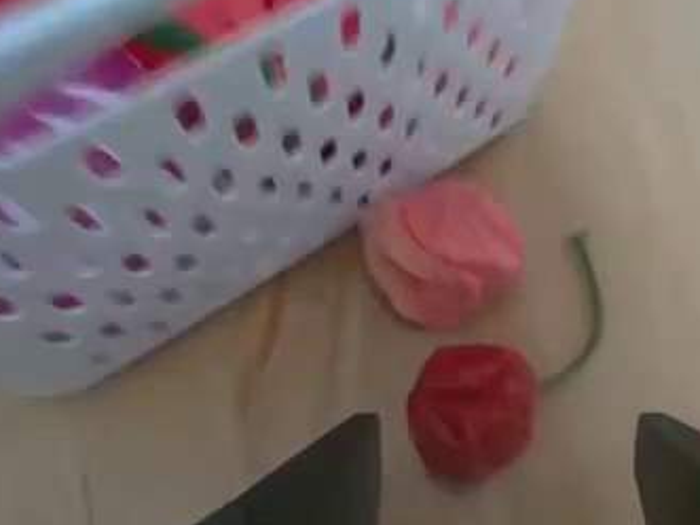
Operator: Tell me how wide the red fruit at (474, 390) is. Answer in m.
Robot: 0.023 metres
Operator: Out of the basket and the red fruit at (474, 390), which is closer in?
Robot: the basket
